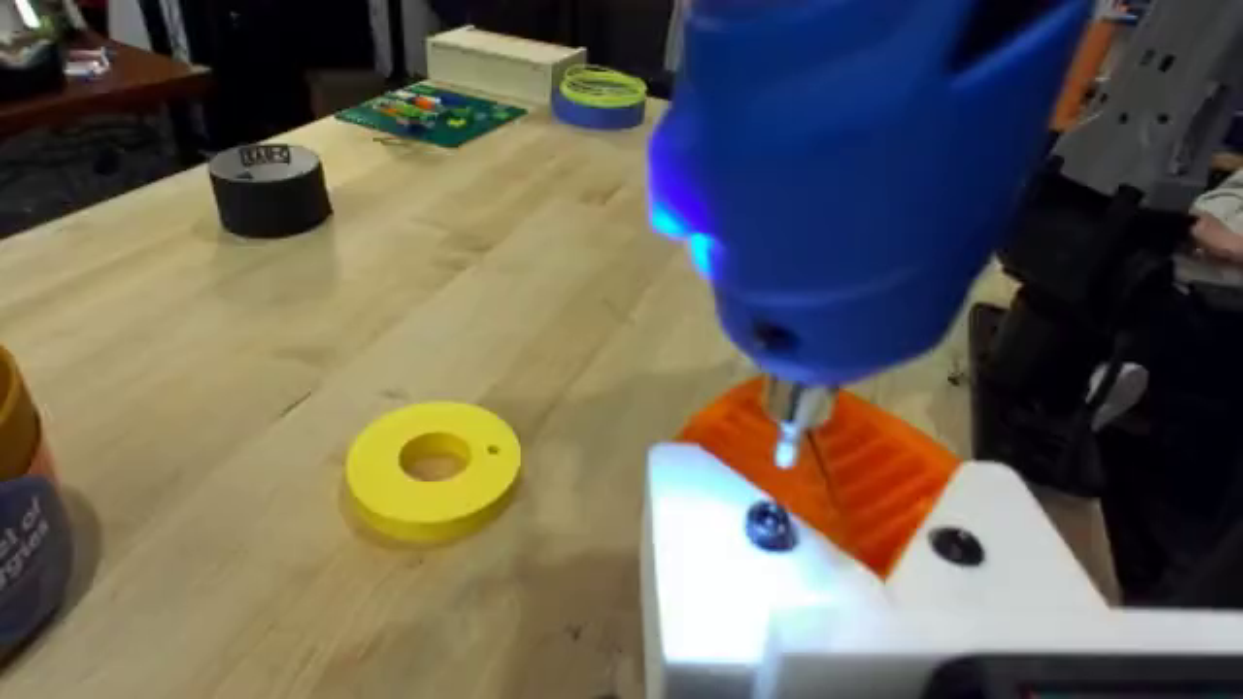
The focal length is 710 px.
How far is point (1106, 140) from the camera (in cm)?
36.3
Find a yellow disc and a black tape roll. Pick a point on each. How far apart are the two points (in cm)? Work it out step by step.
Yellow disc: pixel (420, 511), depth ~ 33.7 cm
Black tape roll: pixel (268, 187), depth ~ 54.7 cm
Offset across the image ~ 26.9 cm
Depth offset = 54.7 - 33.7 = 21.0 cm
Straight-line distance = sqrt(offset across the image**2 + depth offset**2) = sqrt(26.9**2 + 21.0**2) = 34.1 cm
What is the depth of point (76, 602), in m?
0.300
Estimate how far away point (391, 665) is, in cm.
29.1
